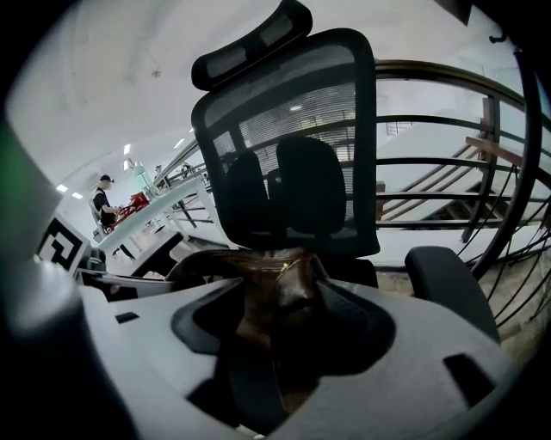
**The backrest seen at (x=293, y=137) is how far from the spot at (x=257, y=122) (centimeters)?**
9.9

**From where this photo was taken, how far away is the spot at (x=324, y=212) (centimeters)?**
27.7

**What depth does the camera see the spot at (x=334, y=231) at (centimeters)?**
28.8

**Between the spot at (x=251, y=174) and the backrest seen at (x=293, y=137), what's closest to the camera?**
backrest seen at (x=293, y=137)

